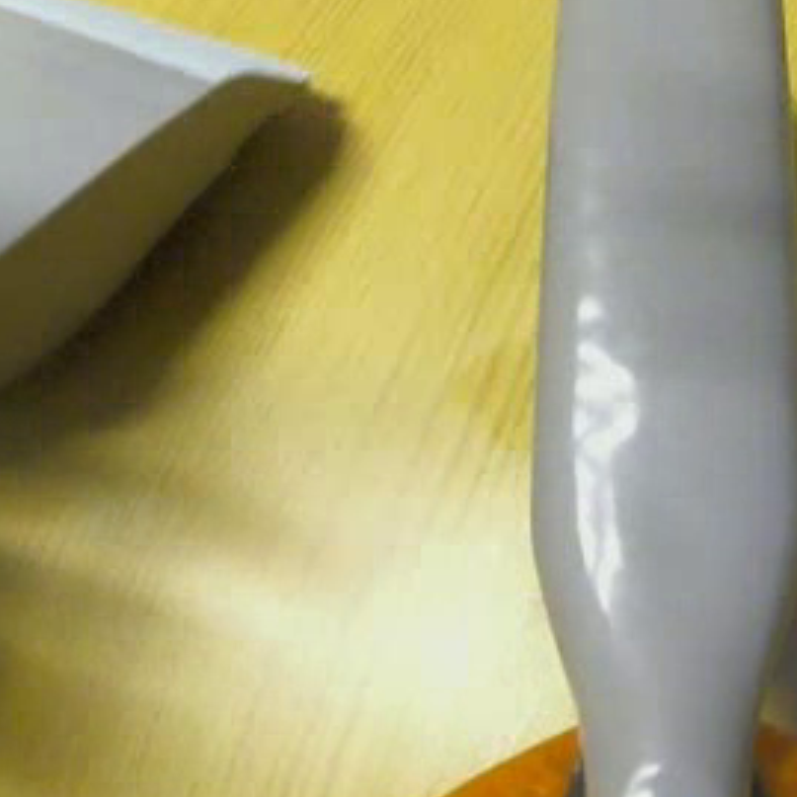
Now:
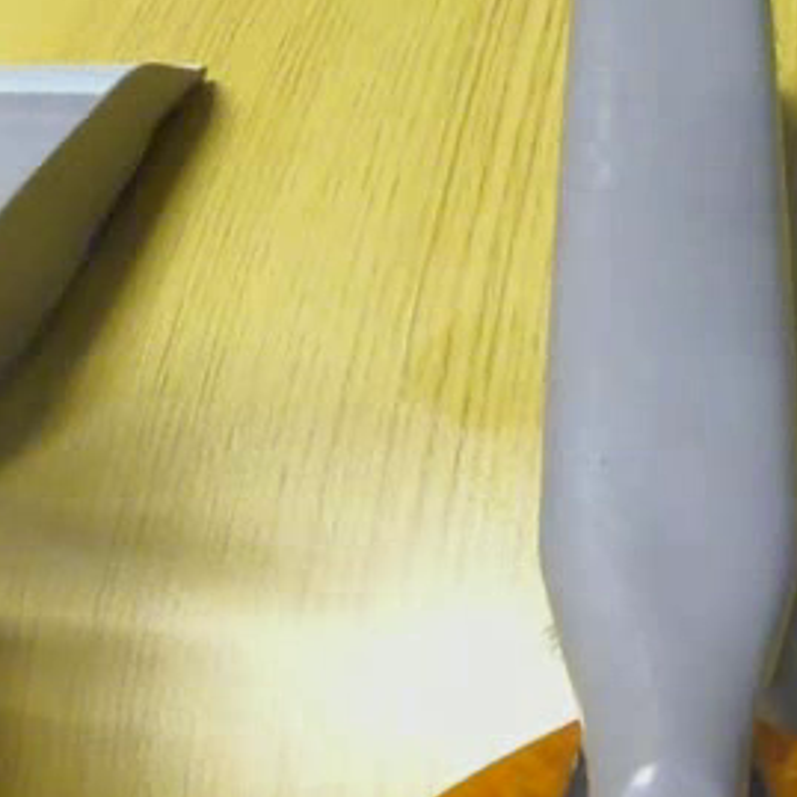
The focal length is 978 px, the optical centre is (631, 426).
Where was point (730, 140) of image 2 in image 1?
moved
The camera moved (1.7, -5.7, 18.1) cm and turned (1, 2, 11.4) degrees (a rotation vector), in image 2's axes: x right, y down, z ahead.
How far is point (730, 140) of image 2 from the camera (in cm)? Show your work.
In image 1: it moved, so can't triangulate
Depth ≈ 11.9 cm
